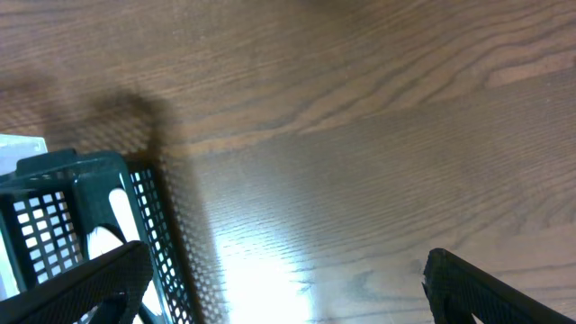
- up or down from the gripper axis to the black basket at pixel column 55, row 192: down
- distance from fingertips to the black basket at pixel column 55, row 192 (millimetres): 336
